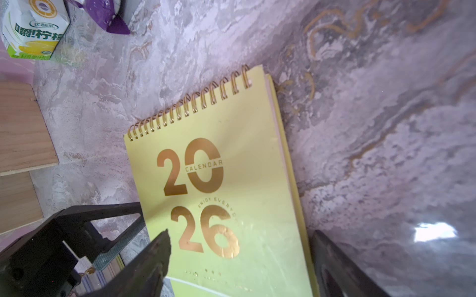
How far away is the yellow-green calendar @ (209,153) from the hand's fingertips, in centimeters? Answer: approx. 5.3cm
How far away is the purple snack packet from the hand's fingertips, in centimeters? Answer: approx. 20.3cm
